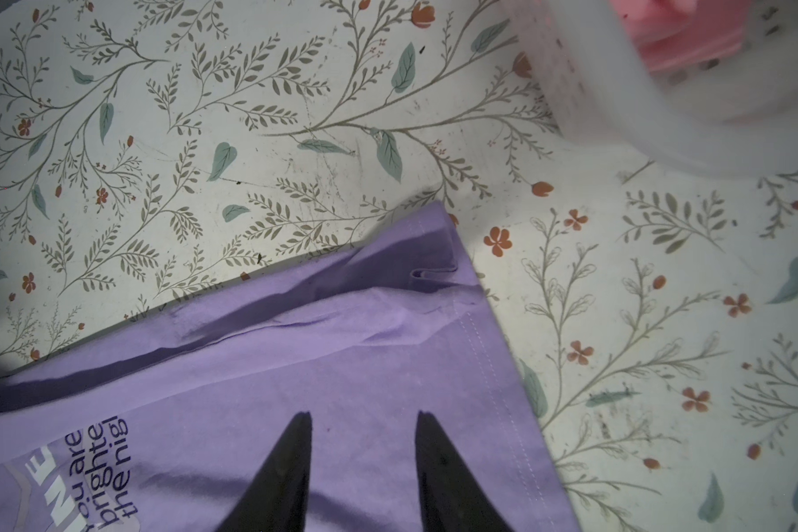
tool tip to the lavender cloth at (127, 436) along axis = 9.9 cm
required lateral move for the lavender cloth = Left
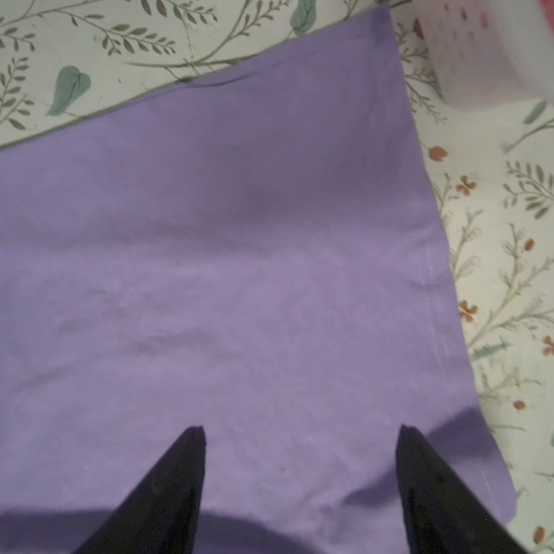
tool tip to the lavender cloth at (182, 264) along axis = 11.4 cm
required lateral move for the lavender cloth = Left
